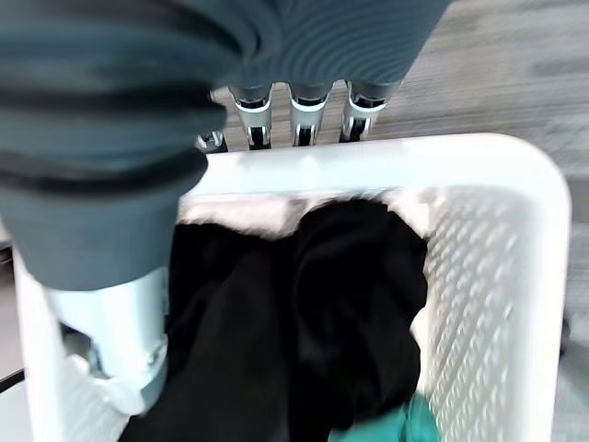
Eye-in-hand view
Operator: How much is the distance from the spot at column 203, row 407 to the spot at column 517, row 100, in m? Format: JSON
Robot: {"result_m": 0.674}
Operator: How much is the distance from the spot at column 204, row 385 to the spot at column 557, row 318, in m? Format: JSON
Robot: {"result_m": 0.181}
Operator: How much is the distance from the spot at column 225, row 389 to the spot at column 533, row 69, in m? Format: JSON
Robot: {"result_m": 0.690}
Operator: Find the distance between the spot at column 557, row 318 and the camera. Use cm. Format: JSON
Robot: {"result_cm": 11.6}
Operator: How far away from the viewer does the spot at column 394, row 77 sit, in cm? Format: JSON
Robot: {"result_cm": 9.2}
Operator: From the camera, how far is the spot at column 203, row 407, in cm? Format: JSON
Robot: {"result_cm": 17.5}
